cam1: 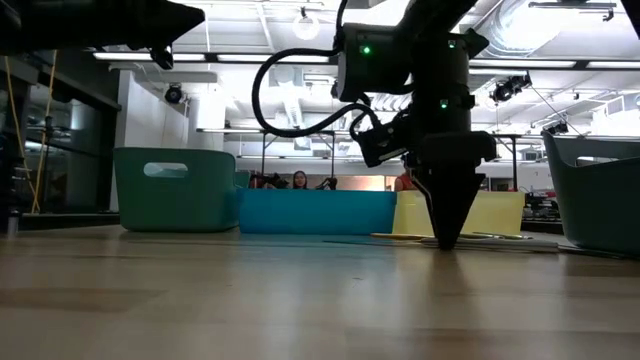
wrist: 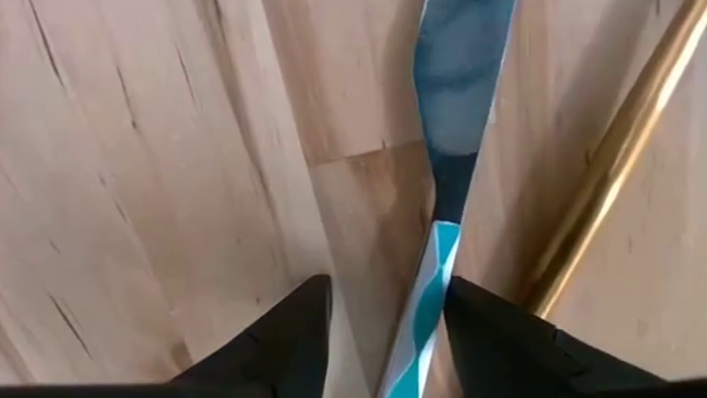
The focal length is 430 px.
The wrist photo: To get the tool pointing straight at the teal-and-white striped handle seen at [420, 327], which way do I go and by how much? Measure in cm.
0.6 right, 0.3 down

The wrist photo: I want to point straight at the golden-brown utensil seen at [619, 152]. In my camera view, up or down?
up

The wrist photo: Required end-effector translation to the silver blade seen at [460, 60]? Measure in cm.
1.1 right, 5.5 up, 0.8 back

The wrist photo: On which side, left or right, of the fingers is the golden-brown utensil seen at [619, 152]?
right

